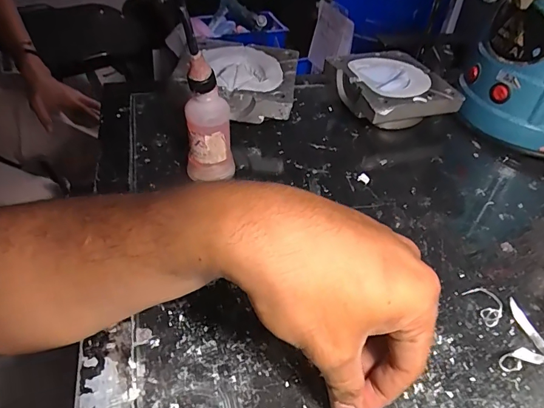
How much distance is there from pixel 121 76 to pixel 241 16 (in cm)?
73.4

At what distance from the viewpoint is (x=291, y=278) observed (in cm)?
17.4

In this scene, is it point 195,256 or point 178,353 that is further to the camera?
point 178,353

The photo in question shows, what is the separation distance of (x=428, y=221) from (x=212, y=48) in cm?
30.4

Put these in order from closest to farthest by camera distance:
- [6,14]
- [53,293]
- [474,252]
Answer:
[53,293], [474,252], [6,14]

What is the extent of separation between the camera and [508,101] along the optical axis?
0.439 metres

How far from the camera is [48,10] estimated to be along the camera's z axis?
1.641m

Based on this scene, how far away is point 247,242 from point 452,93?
38.6cm

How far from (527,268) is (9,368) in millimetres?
1092

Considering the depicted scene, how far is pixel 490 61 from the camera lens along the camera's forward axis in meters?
0.450

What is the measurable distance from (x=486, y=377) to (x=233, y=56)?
14.89 inches

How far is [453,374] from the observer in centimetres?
26.5

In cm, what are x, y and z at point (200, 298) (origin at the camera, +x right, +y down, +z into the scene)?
(-5.0, 6.6, 29.3)

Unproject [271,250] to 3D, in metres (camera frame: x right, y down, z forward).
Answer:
(0.000, 0.019, 0.173)

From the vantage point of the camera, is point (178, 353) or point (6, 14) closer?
point (178, 353)

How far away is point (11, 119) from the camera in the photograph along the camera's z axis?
33.37 inches

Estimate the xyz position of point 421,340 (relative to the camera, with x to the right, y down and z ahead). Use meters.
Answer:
(0.071, 0.065, 0.198)

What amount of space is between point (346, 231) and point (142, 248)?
96mm

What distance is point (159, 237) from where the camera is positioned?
192 mm

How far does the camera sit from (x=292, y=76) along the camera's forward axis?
0.453 m

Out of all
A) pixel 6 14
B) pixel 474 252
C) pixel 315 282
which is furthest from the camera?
pixel 6 14

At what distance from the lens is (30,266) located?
0.738ft
